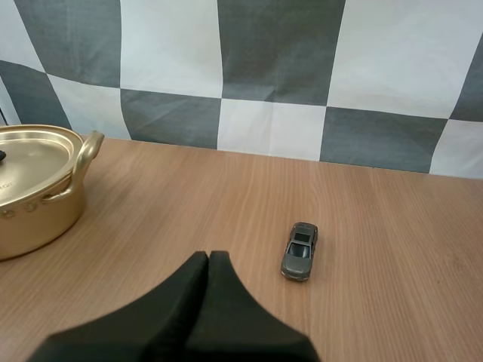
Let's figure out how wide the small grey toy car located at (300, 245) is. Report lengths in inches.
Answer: Approximately 1.0 in
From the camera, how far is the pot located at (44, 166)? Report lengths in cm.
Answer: Approximately 28.0 cm
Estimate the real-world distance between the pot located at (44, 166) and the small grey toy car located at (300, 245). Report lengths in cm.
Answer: Approximately 25.6 cm
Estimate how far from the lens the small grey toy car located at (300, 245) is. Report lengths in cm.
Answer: Approximately 26.8 cm
